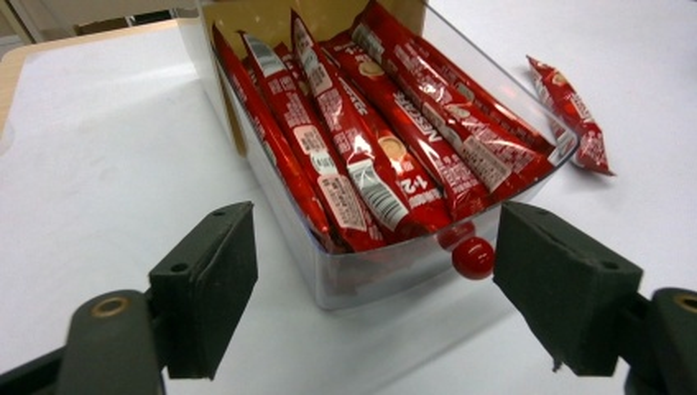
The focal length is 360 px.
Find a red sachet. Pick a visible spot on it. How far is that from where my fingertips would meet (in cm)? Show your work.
Where the fingertips would meet: pixel (379, 221), depth ≈ 11.4 cm
Red sachet: pixel (291, 109), depth ≈ 16.1 cm
Ahead = object depth − fingertip depth = 16.1 − 11.4 = 4.7 cm
Right of the fingertips ≈ -3.5 cm
Down from the fingertips ≈ -4.7 cm
Straight-line distance = √(ahead² + right² + down²) = √(4.7² + (-3.5)² + (-4.7)²) = 7.5 cm
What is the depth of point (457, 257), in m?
0.143
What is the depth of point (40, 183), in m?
0.224
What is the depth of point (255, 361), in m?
0.148
